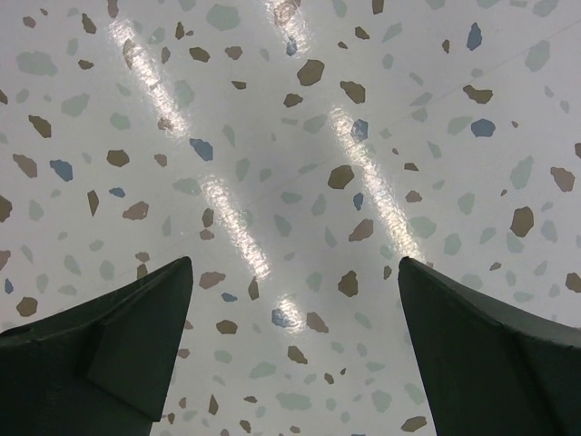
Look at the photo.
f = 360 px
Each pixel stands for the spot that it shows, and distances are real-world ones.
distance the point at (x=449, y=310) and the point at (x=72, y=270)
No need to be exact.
27 centimetres
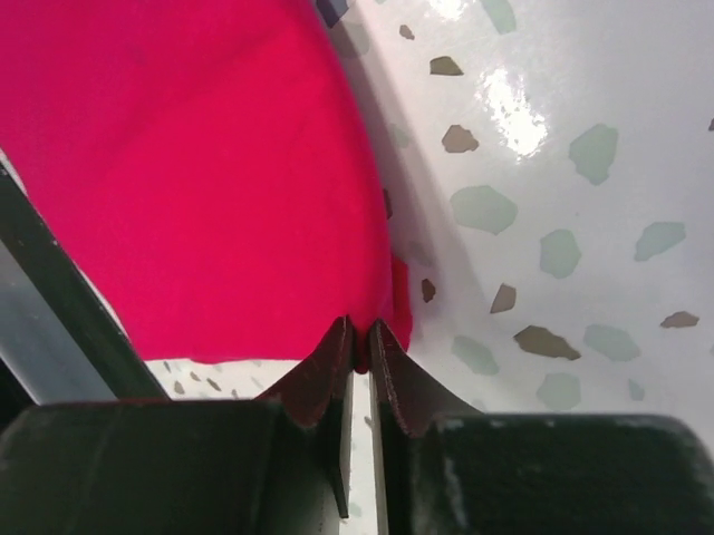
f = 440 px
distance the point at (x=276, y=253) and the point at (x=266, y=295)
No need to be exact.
2 centimetres
